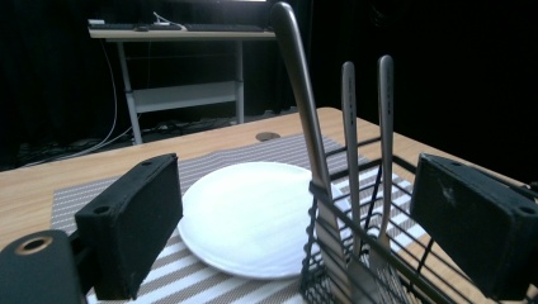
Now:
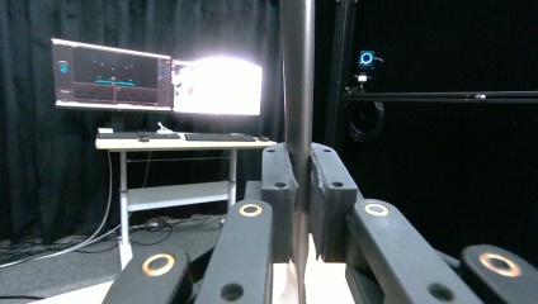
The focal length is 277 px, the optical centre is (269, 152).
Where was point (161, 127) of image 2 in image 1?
[158, 17]
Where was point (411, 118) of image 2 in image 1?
out of view
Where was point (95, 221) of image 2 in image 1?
[106, 123]
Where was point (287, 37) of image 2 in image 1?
moved
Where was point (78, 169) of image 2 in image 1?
[76, 69]
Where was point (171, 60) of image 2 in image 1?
out of view
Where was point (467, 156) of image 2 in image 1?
[508, 29]
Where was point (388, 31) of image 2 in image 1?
out of view
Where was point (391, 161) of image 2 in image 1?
[414, 45]
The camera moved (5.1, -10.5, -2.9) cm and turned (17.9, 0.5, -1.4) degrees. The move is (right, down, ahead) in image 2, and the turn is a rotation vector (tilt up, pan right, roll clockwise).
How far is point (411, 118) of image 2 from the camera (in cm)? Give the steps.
In image 1: out of view, so can't triangulate
Depth by eye: about 125.2 cm
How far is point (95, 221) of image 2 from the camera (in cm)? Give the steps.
In image 1: (106, 123)
Lens distortion: small
Corrected for the turn = (106, 123) rotated by (-17.9, -0.5, 1.4) degrees = (100, 206)
Parallax in y = 206 - 221 = -15 px
Pixels from centre = 206 - 152 = 54 px
Depth = (focal length * move down - pixels from centre * move ahead) / parallax = (277 * (-10.5) - 54 * (-2.9)) / (-15) = (-2908.5 - (-156.6)) / (-15) = -2751.9 / (-15) = 183.5 cm
